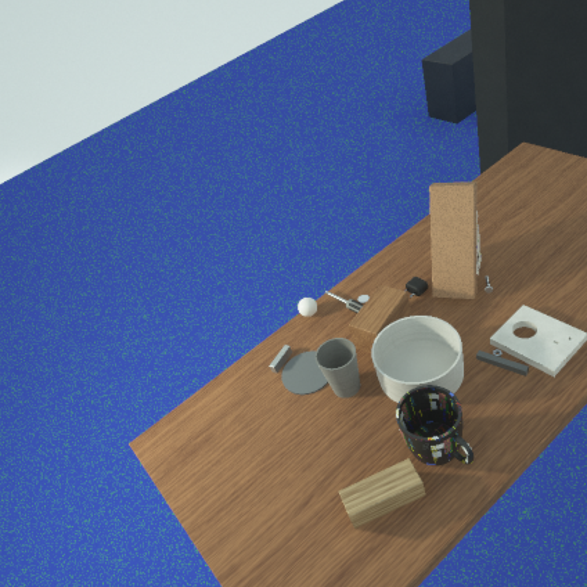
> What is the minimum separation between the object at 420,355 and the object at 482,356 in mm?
25
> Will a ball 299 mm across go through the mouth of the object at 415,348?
No.
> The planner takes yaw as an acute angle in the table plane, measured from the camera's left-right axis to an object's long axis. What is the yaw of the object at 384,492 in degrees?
17
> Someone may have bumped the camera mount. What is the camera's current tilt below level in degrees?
40
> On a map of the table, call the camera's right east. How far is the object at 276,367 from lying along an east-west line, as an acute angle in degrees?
56
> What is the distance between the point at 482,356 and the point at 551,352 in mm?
110
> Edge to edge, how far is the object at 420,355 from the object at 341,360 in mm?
26
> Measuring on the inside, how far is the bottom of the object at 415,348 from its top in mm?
61
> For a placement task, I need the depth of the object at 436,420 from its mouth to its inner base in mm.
82
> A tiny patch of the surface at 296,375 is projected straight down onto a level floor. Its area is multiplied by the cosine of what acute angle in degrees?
0
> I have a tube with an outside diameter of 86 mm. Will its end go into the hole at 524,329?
No.
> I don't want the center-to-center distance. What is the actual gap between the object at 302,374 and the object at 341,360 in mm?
12
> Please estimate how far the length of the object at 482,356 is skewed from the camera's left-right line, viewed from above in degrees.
39
